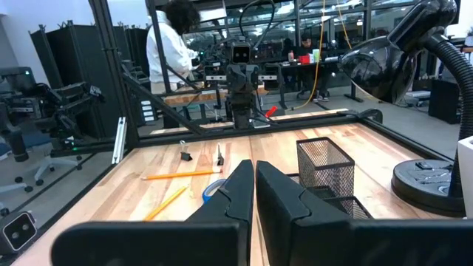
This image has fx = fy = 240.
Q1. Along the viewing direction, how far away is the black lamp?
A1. Around 40.1 centimetres

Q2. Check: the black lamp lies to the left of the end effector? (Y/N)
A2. N

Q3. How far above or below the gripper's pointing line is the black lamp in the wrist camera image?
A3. 2.2 centimetres up

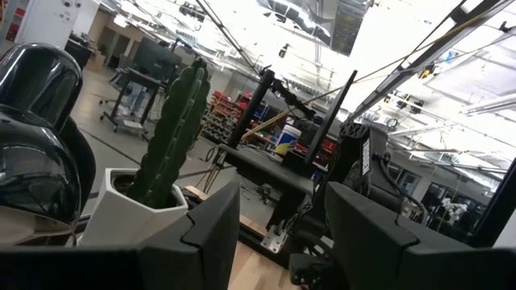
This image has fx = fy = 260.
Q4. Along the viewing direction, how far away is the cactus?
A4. Around 39.2 centimetres

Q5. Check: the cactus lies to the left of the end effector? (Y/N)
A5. Y

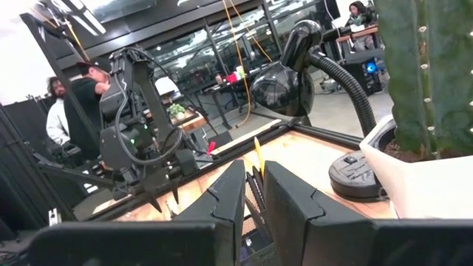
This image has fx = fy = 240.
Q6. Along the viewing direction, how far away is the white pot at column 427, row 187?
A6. Around 21.6 centimetres

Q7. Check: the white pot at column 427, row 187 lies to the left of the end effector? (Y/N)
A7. N

